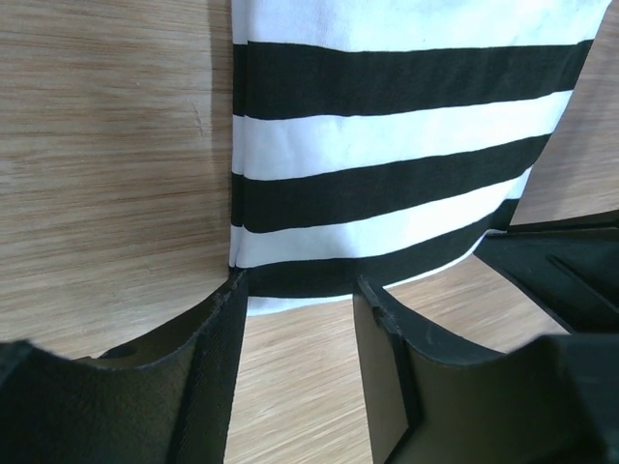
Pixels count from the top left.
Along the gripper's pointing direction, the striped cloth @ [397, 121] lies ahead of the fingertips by four centimetres.
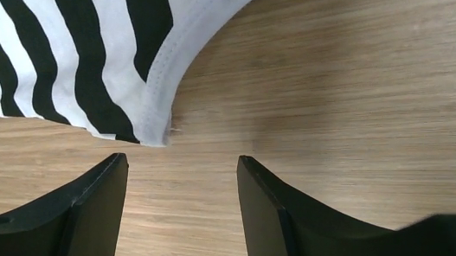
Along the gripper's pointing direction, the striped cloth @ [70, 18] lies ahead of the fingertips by five centimetres.
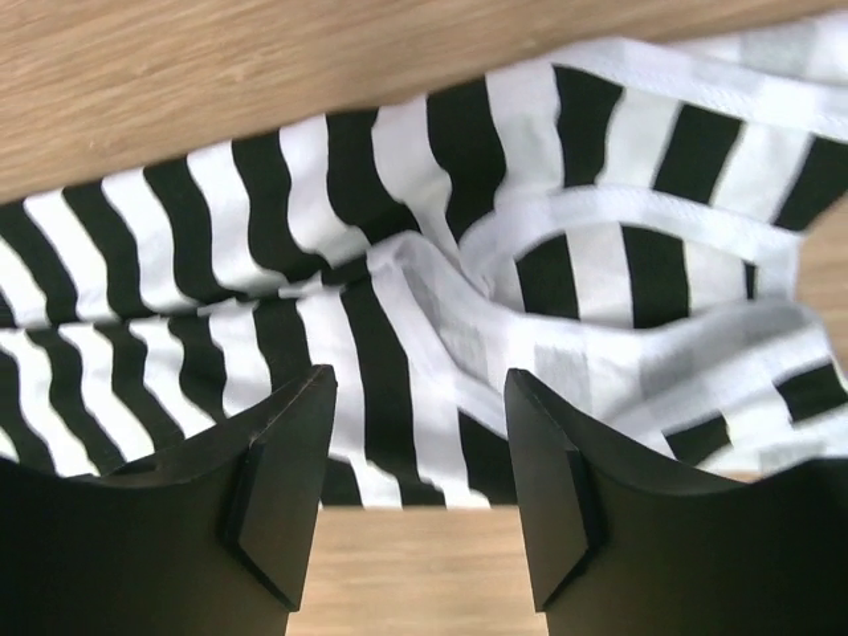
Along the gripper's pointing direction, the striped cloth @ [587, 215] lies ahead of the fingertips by six centimetres.
